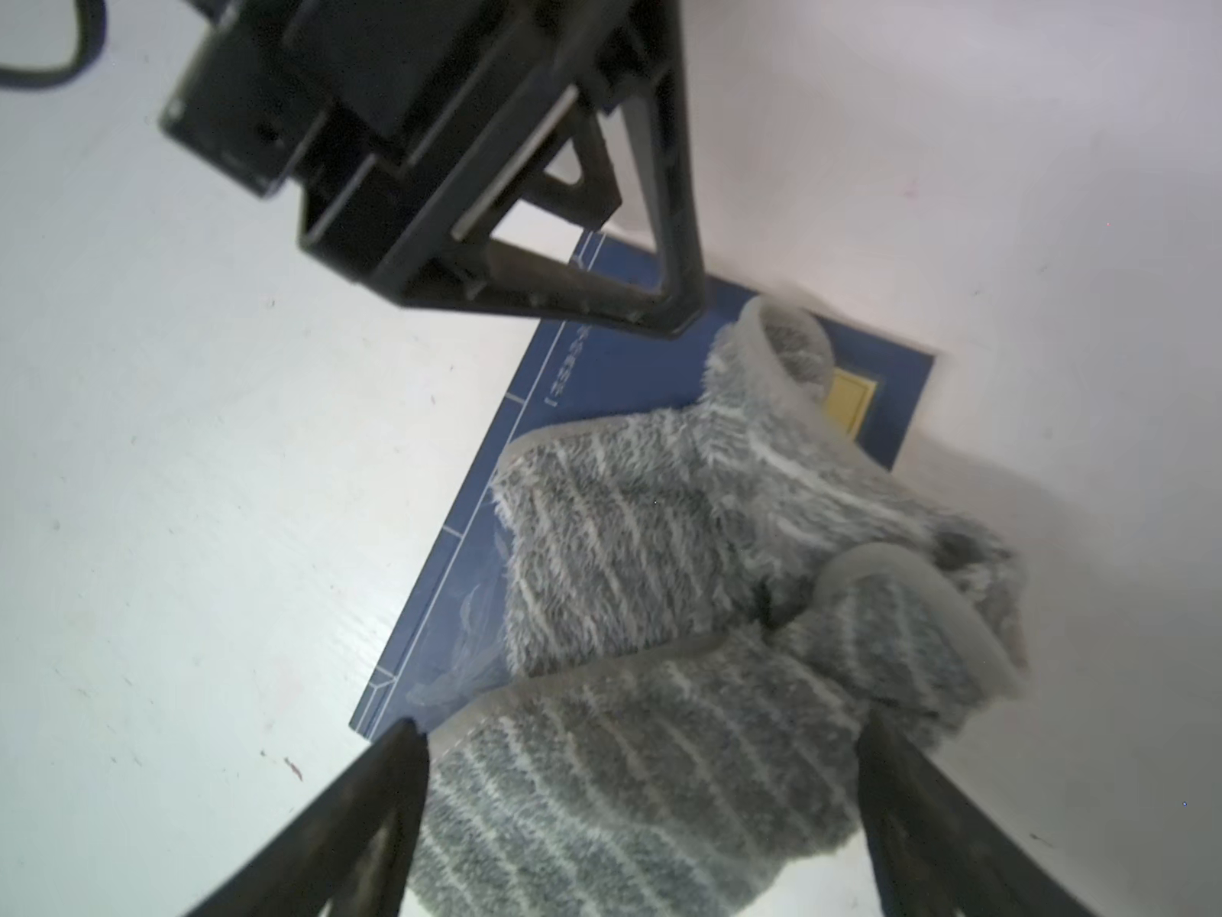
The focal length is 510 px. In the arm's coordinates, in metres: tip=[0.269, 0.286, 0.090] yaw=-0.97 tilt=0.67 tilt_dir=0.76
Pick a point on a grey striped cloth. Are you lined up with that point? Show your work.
Grey striped cloth: pixel (740, 590)
Where the gripper would land if it went straight down: (645, 697)
Gap right in the picture: about 0.026 m
Gap up in the picture: about 0.024 m
Picture right, in the arm's axes = (cos(yaw), sin(yaw)) = (cos(-0.97), sin(-0.97)) = (0.565, -0.825)
Picture up, in the arm's axes = (-sin(yaw), cos(yaw)) = (0.825, 0.565)
Move = gap right * picture right + gap up * picture up = 0.026 * (0.565, -0.825) + 0.024 * (0.825, 0.565) = (0.034, -0.008) m
Target = tip + move = (0.269, 0.286) + (0.034, -0.008) = (0.303, 0.278) m
Length of the move = sqrt(0.034^2 + (-0.008)^2) = 0.035 m
Lined up (within 0.02 m)? 0.035 >= 0.02, so no
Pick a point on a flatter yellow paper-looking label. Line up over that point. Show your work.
Flatter yellow paper-looking label: pixel (851, 393)
Where the gripper would land if it went straight down: (645, 697)
Gap right in the picture: about 0.069 m
Gap up in the picture: about 0.086 m
Picture right, in the arm's axes = (cos(yaw), sin(yaw)) = (cos(-0.97), sin(-0.97)) = (0.565, -0.825)
Picture up, in the arm's axes = (-sin(yaw), cos(yaw)) = (0.825, 0.565)
Move = gap right * picture right + gap up * picture up = 0.069 * (0.565, -0.825) + 0.086 * (0.825, 0.565) = (0.110, -0.008) m
Target = tip + move = (0.269, 0.286) + (0.110, -0.008) = (0.379, 0.278) m
Length of the move = sqrt(0.110^2 + (-0.008)^2) = 0.110 m
Already lined up (within 0.02 m)? 0.110 >= 0.02, so no
